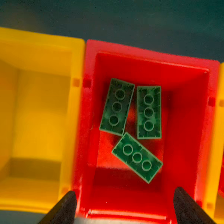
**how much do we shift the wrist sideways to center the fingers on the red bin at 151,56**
2.6 centimeters right, more or less.

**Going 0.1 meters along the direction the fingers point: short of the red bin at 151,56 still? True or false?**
False

